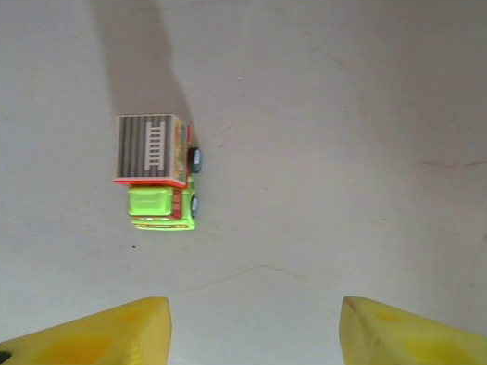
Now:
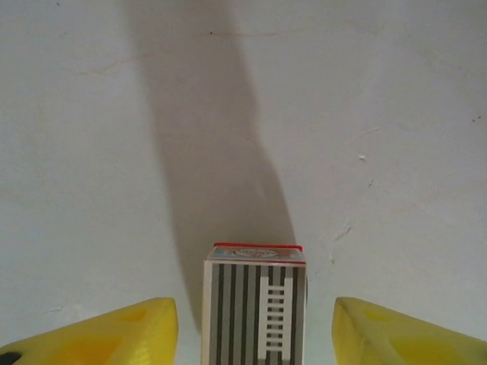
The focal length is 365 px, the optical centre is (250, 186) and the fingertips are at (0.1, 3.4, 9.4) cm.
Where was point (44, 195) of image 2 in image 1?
[37, 118]
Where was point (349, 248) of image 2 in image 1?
[231, 137]
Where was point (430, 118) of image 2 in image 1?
[283, 50]
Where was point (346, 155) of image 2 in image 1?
[229, 77]
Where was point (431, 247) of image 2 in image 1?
[286, 133]
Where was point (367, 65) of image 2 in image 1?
[242, 21]
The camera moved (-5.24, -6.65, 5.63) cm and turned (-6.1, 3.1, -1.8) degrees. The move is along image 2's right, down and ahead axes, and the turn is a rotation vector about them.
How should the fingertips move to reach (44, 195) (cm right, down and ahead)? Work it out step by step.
In image 1: (37, 118)
Lens distortion: small
Without the rotation = (37, 118) rotated by (6.1, -3.1, 1.8) degrees = (6, 66)
Parallax in y = 66 - 195 = -129 px
Pixels from centre = 66 - 186 = -120 px
Depth = (focal length * move down - pixels from centre * move ahead) / parallax = (365 * (-6.65) - (-120) * 5.63) / (-129) = (-2427.25 - (-675.6)) / (-129) = -1751.65 / (-129) = 13.6 cm
Right of the camera = (x - centre x) * depth / focal length = (44 - 250) * 13.6 / 365 = -7.7 cm
Down from the camera = (y - centre y) * depth / focal length = (195 - 186) * 13.6 / 365 = 0.3 cm
Offset = (right, down, depth) - fingertips = (-7.7, 0.3, 13.6) - (0.1, 3.4, 9.4) = (-7.8, -3.1, 4.2) cm
If I closed now, would that point be between the fingertips? no
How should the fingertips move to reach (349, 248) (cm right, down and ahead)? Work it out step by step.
In image 1: (231, 137)
Lens distortion: small
Without the rotation = (231, 137) rotated by (6.1, -3.1, 1.8) degrees = (213, 96)
Parallax in y = 96 - 248 = -152 px
Pixels from centre = 96 - 186 = -90 px
Depth = (focal length * move down - pixels from centre * move ahead) / parallax = (365 * (-6.65) - (-90) * 5.63) / (-152) = (-2427.25 - (-506.7)) / (-152) = -1920.55 / (-152) = 12.6 cm
Right of the camera = (x - centre x) * depth / focal length = (349 - 250) * 12.6 / 365 = 3.4 cm
Down from the camera = (y - centre y) * depth / focal length = (248 - 186) * 12.6 / 365 = 2.1 cm
Offset = (right, down, depth) - fingertips = (3.4, 2.1, 12.6) - (0.1, 3.4, 9.4) = (3.3, -1.3, 3.2) cm
If I closed now, would that point be between the fingertips? no
